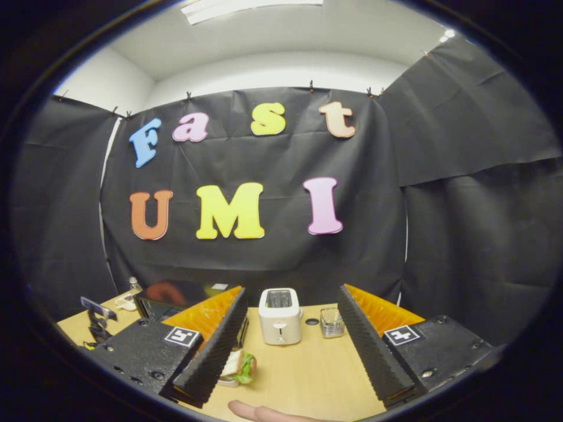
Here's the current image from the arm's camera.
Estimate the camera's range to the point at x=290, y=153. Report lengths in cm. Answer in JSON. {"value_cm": 92.8}
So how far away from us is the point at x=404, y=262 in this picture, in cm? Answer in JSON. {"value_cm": 82.8}
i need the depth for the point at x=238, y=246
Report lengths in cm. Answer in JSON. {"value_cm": 88.1}
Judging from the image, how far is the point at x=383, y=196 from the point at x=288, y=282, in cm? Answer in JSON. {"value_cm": 69.5}
